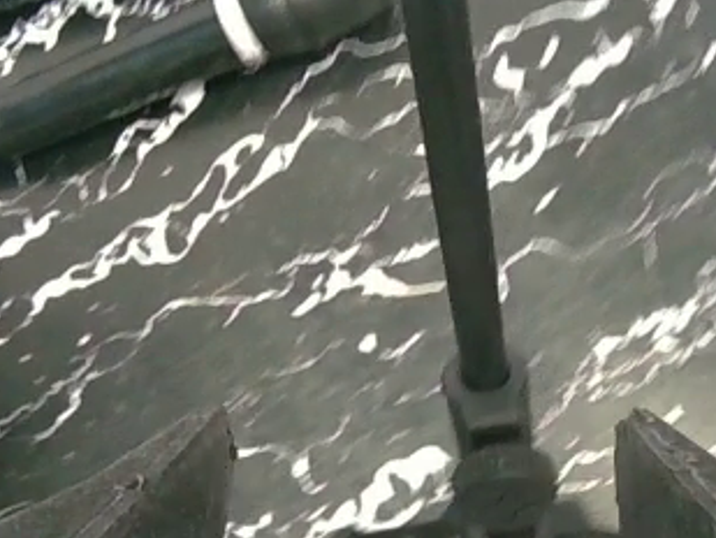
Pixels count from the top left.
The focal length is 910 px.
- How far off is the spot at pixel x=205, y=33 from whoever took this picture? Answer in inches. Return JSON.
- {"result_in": 16.2}
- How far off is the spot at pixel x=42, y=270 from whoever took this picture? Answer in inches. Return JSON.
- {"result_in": 17.2}
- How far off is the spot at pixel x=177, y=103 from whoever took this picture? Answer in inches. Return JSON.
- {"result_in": 17.5}
